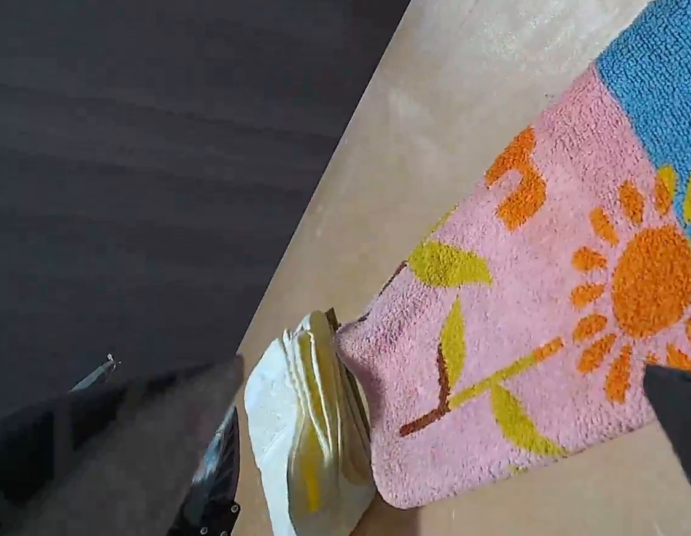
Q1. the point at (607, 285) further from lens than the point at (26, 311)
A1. No.

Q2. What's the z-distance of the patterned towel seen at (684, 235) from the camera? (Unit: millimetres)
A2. 207 mm.

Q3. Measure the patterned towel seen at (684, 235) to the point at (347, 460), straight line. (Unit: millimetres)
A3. 337 mm.

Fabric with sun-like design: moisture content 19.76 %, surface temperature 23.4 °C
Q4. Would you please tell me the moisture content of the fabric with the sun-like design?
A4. 19.76 %

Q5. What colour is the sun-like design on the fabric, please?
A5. Orange

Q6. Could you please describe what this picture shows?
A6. A pink and blue fabric piece with orange and yellow-green designs lies on a beige surface beside a folded white item, with a dark surface to the left and parts of a gripper at the edges.

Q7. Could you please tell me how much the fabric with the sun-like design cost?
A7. I can't tell its price from the photo.

